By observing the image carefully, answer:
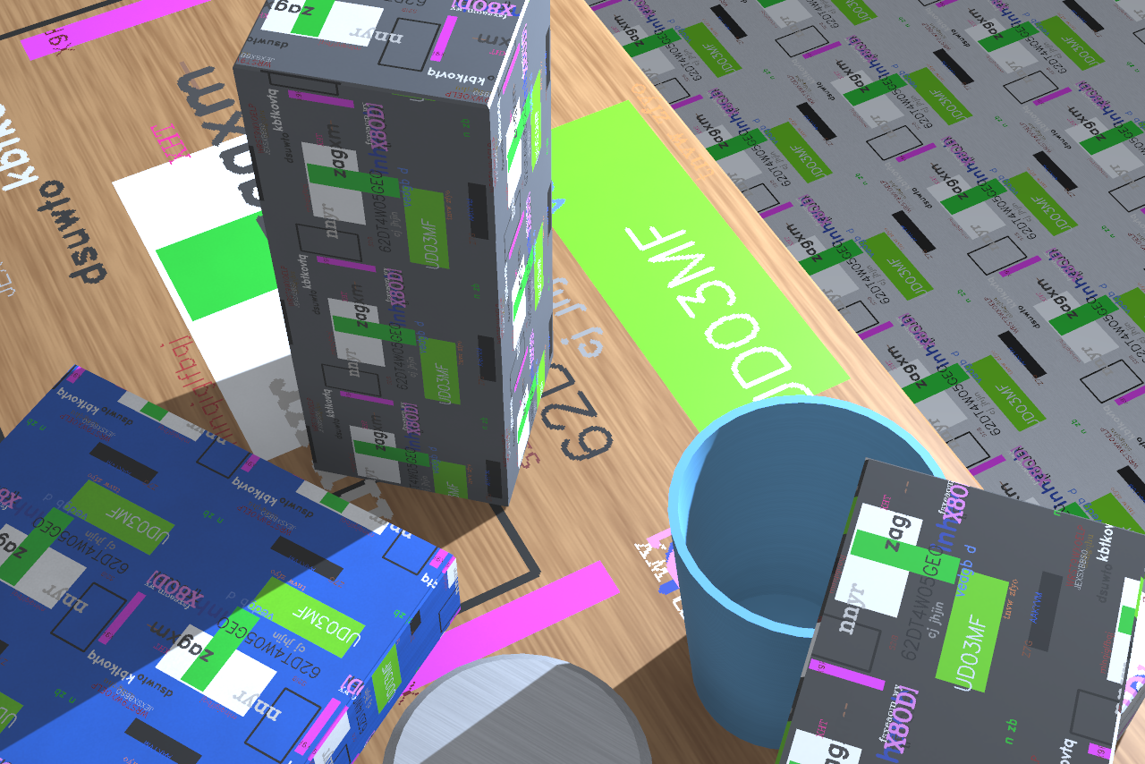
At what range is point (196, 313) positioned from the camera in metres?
0.692

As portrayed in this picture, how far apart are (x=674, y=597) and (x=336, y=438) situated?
0.134 meters

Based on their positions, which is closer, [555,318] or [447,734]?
[447,734]

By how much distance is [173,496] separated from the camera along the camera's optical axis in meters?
0.598

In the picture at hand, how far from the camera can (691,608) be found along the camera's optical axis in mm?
528

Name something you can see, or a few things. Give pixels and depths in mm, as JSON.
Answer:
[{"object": "cup", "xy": [768, 544], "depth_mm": 591}]

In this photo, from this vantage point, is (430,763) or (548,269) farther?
(548,269)

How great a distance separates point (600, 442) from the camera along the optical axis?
0.655 meters

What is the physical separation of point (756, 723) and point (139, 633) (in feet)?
0.665

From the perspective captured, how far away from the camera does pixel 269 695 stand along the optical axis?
55.2 centimetres

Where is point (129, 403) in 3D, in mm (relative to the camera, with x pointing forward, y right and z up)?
(621, -159, -8)

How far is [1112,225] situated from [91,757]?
157.2 cm

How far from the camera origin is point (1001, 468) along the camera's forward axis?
170.2 centimetres

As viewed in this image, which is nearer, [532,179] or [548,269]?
[532,179]

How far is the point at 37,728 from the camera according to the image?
0.545 m

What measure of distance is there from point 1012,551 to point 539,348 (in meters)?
0.292

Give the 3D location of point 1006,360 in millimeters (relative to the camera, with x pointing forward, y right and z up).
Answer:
(1783, 446, 23)

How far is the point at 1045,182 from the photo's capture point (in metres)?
1.935
